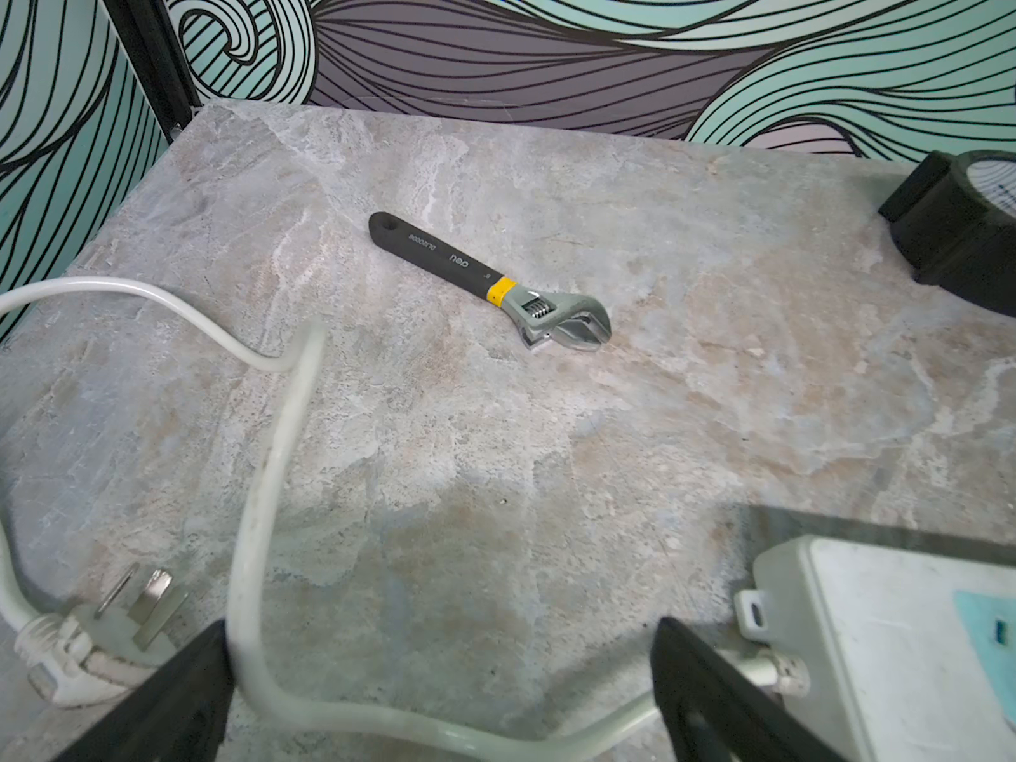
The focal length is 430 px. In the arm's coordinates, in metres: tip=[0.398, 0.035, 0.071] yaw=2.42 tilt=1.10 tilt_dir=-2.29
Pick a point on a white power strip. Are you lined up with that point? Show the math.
White power strip: pixel (926, 641)
Going straight down, the gripper lands at: (438, 671)
Offset right in the image ≈ 0.148 m
Offset up in the image ≈ 0.003 m
Image right, in the arm's axes = (cos(yaw), sin(yaw)) = (cos(2.42), sin(2.42)) = (-0.751, 0.661)
Image up, in the arm's axes = (-sin(yaw), cos(yaw)) = (-0.661, -0.751)
Move = offset right × image right + offset up × image up = 0.148 × (-0.751, 0.661) + 0.003 × (-0.661, -0.751) = (-0.113, 0.096) m
Target = tip + move = (0.398, 0.035) + (-0.113, 0.096) = (0.285, 0.131) m
Distance to move = √((-0.113)² + 0.096²) = 0.148 m
Lined up (within 0.02 m)? 0.148 ≥ 0.02, so no
